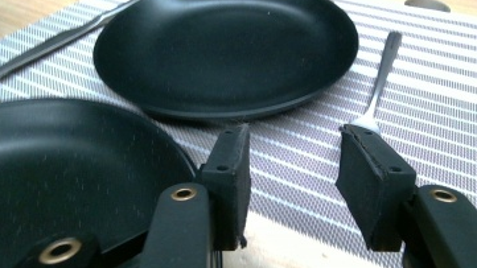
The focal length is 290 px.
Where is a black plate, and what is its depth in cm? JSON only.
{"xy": [226, 49], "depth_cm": 25.3}
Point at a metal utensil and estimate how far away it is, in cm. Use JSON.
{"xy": [69, 36], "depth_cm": 27.5}
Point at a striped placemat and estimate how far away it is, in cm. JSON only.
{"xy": [441, 115], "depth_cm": 21.1}
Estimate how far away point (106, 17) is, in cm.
29.8
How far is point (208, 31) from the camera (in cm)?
27.3
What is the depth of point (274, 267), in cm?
14.2
